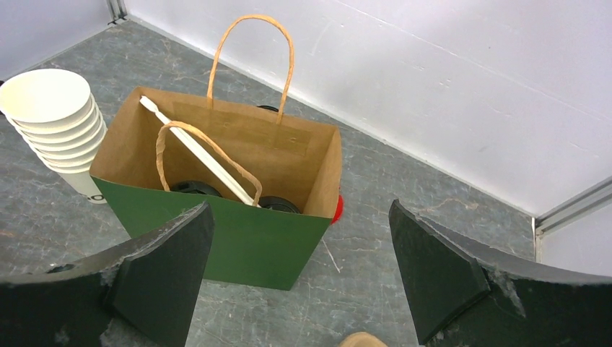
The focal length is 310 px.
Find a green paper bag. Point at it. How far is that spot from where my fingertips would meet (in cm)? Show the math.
Where the fingertips would meet: at (301, 209), depth: about 15.0 cm
Green paper bag: at (283, 146), depth: about 36.8 cm
Forward = object depth - fingertip depth = 36.8 - 15.0 = 21.8 cm
Right of the fingertips: about -2.3 cm
Down from the fingertips: about -5.0 cm
Total distance = sqrt(forward^2 + right^2 + down^2) = sqrt(21.8^2 + (-2.3)^2 + (-5.0)^2) = 22.5 cm
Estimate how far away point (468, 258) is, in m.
0.08
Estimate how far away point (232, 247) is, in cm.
35.6
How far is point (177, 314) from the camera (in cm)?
10.6
